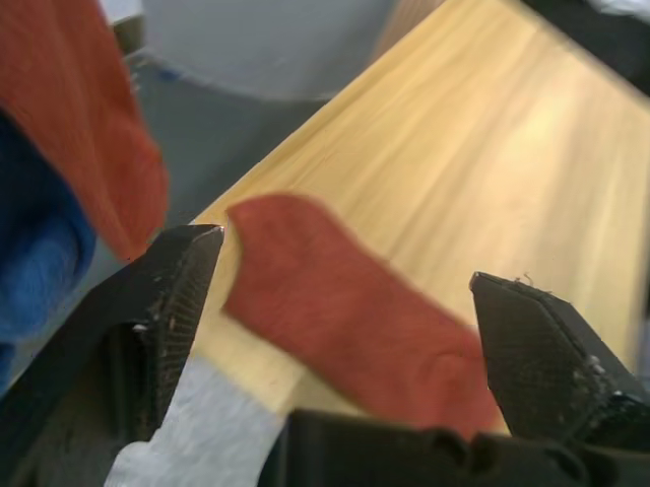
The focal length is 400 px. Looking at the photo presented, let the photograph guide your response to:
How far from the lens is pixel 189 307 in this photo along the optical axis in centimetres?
7.7

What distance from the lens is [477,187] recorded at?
315 mm

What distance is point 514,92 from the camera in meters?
0.385

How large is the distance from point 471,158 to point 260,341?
0.227 meters

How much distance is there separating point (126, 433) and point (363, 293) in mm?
190

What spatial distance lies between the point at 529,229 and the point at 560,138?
0.405 ft

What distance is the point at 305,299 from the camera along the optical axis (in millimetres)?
242

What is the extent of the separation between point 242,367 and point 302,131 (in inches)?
7.31

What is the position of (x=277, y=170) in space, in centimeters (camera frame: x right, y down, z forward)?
(-3.4, -5.3, 29.1)

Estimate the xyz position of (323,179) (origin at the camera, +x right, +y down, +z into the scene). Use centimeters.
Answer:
(-0.1, -4.7, 29.4)

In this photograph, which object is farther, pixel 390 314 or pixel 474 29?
pixel 474 29

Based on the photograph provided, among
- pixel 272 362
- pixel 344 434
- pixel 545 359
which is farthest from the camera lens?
pixel 272 362

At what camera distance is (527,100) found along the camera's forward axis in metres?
0.384

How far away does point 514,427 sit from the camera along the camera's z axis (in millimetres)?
82

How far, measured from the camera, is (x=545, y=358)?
7.5 cm

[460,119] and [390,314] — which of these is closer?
[390,314]

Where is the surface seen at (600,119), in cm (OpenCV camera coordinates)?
(28.1, -12.7, 40.4)

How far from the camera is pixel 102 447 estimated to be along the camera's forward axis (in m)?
0.062

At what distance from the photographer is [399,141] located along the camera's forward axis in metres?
0.327

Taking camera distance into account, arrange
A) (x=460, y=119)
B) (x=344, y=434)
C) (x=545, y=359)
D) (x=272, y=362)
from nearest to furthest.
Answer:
1. (x=344, y=434)
2. (x=545, y=359)
3. (x=272, y=362)
4. (x=460, y=119)

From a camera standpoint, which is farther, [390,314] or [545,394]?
[390,314]

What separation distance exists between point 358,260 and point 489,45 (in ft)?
0.994

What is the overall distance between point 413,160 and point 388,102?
0.215 feet
